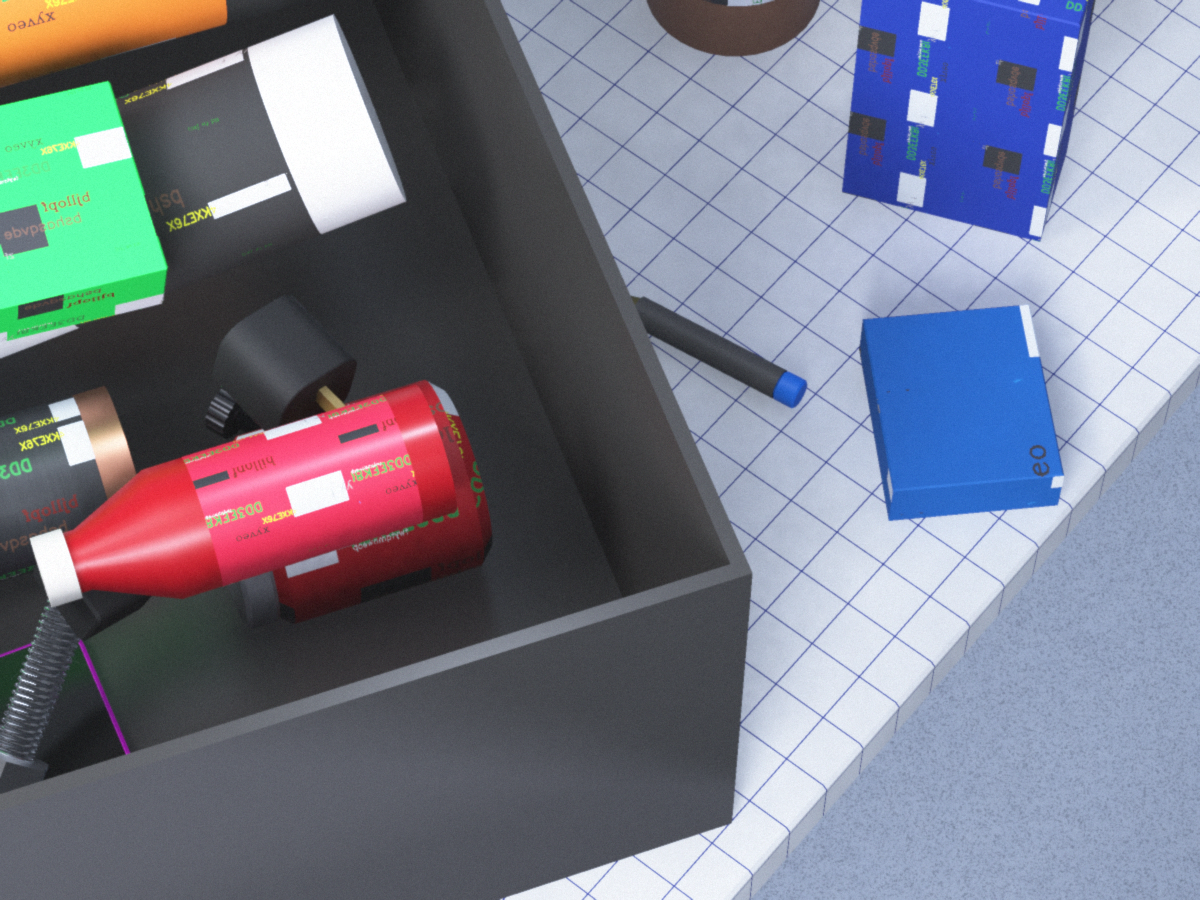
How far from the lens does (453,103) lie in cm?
175.8

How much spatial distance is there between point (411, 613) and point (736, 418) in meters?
0.18

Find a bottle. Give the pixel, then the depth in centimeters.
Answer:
(258,504), 157.0 centimeters

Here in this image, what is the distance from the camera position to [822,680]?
1698 millimetres

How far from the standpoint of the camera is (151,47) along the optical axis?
1.87 m

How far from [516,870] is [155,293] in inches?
11.35

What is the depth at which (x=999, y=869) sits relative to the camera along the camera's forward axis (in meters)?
2.44

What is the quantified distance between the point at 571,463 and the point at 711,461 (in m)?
0.07

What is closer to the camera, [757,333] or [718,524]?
[718,524]

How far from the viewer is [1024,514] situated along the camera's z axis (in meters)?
1.74

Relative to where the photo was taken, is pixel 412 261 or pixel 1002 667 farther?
pixel 1002 667

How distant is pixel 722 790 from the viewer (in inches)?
64.15

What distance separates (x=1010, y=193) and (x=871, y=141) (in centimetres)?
6.9

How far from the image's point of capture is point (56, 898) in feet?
4.90

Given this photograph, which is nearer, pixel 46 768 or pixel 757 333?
pixel 46 768

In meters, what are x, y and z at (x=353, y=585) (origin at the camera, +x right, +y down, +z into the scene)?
(-0.107, 0.059, 1.662)

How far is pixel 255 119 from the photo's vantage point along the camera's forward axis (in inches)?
64.99

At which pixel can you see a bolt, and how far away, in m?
(34, 701), 1.628 m

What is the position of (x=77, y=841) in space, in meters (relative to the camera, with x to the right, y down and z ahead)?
(-0.199, 0.149, 1.461)
